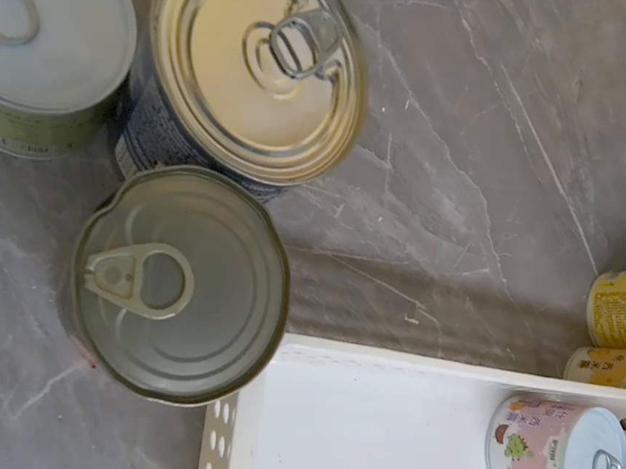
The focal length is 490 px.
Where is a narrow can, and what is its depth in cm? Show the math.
Location: (244, 100)
Opposite edges: (139, 46), (366, 86)
Apparent size = sqrt((366 - 139)^2 + (86 - 46)^2) = 230 px
Actual size ≈ 8.8 cm
Depth = focal length * actual size / apparent size = 490 * 8.8 / 230 = 18.7 cm
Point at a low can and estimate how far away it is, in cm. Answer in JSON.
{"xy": [556, 447], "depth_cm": 32.5}
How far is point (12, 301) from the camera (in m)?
0.231
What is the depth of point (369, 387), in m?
0.322
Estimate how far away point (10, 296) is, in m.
0.231
